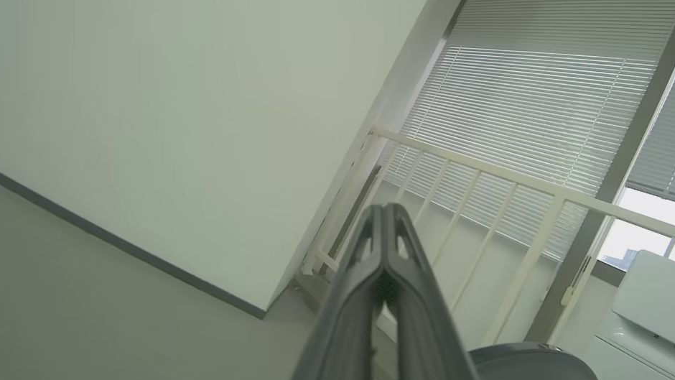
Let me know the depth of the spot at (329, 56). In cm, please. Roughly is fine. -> 132 centimeters
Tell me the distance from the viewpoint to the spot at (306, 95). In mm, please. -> 1353 millimeters
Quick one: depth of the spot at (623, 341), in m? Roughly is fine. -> 0.38 meters
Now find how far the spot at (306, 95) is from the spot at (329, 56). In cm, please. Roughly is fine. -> 18 centimeters
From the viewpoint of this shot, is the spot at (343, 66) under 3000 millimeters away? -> yes
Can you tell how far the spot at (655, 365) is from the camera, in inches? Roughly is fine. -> 14 inches
